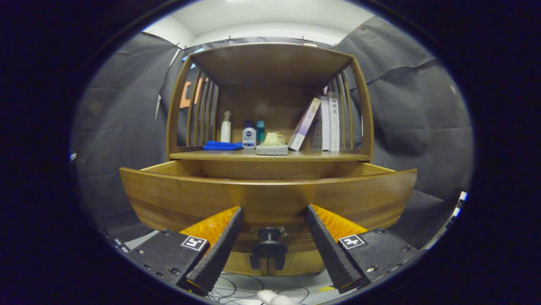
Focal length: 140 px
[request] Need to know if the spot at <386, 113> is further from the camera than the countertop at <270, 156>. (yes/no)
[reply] Yes
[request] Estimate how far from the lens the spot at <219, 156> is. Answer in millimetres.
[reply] 286
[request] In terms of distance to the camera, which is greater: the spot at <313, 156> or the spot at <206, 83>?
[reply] spot at <206, 83>
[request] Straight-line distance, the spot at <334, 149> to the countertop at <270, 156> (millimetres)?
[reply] 271
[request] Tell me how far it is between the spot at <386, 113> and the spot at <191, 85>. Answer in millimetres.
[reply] 1464
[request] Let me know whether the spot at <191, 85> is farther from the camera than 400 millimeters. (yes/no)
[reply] Yes
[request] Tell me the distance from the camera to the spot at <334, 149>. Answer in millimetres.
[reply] 449
